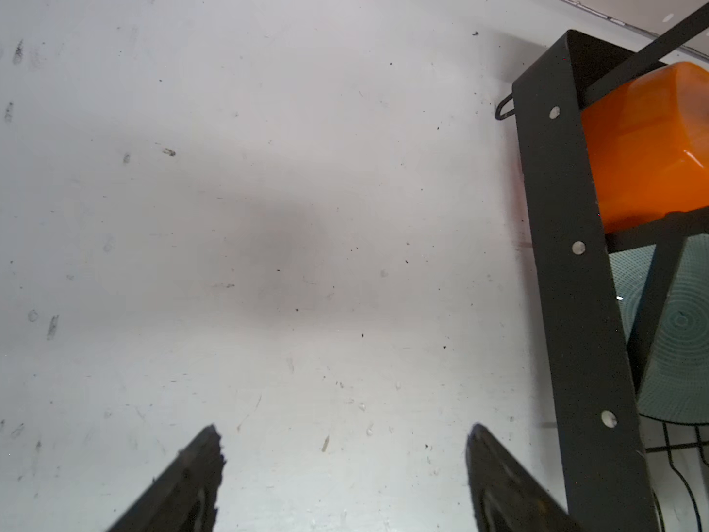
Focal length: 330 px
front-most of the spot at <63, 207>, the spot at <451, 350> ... The spot at <63, 207>.
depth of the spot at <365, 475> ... 20.1 centimeters.
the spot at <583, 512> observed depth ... 20.1 centimeters.
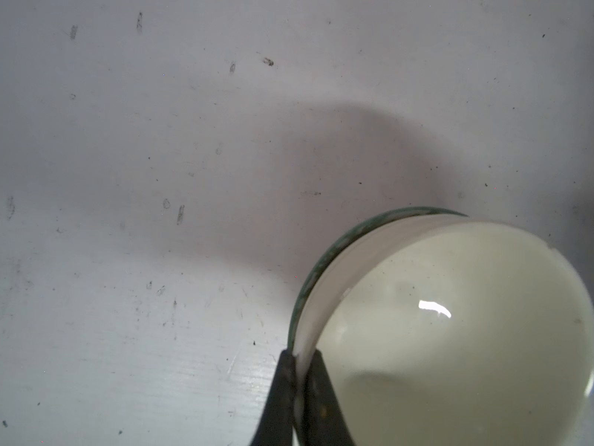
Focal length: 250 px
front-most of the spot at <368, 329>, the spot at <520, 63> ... The spot at <368, 329>.
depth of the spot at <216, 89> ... 16.2 centimeters.
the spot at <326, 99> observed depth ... 16.7 centimeters.
